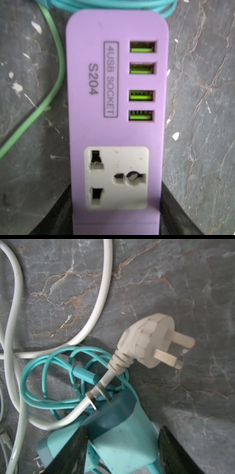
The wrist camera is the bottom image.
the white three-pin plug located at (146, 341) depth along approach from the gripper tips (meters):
0.01
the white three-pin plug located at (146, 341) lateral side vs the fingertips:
right
